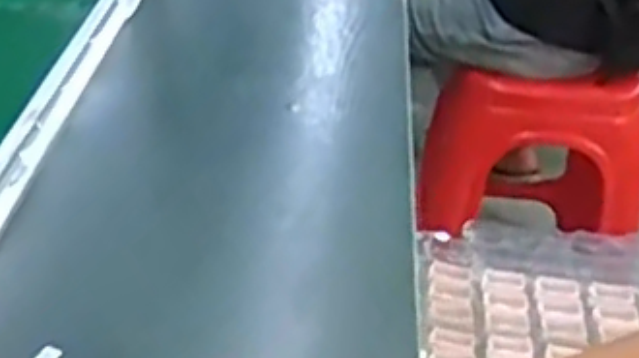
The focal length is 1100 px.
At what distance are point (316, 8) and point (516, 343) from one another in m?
0.917

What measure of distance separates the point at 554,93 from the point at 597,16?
0.138 m

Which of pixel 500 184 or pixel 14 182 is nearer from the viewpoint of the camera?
pixel 14 182

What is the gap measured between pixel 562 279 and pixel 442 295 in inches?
4.33

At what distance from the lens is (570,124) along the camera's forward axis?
5.921ft

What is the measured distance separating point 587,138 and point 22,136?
1129 millimetres

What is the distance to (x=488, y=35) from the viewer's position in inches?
69.37

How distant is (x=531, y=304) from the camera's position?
89.2cm

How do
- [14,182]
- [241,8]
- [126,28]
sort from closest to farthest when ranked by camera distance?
[14,182]
[126,28]
[241,8]

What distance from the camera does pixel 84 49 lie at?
3.629 ft

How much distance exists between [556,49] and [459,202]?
34.9cm

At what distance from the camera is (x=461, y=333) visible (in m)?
0.844

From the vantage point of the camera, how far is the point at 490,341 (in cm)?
84.6

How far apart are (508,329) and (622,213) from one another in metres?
1.074

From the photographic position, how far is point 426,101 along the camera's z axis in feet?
7.417

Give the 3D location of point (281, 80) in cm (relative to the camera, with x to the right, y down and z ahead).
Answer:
(-5.8, -15.3, 169.8)

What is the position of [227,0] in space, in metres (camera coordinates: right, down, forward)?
(-0.137, -0.266, 1.635)

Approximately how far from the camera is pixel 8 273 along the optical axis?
0.783 m

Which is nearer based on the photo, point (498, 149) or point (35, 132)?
point (35, 132)

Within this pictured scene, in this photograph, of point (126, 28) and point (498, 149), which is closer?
point (126, 28)

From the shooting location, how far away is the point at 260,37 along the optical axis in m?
1.672

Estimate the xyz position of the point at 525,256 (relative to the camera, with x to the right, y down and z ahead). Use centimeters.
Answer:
(17.4, 6.6, 94.8)

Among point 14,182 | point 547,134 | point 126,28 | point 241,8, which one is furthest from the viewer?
point 547,134
